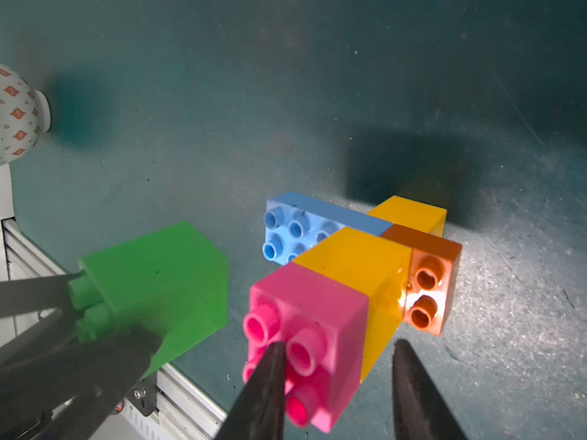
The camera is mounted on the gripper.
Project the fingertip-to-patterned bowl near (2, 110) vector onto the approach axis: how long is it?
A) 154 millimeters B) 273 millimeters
B

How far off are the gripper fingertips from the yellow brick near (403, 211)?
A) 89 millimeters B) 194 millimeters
A

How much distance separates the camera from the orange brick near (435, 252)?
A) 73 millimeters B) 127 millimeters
B

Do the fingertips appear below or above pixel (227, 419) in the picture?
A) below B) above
B

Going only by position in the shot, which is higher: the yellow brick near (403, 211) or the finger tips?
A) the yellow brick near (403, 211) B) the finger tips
A

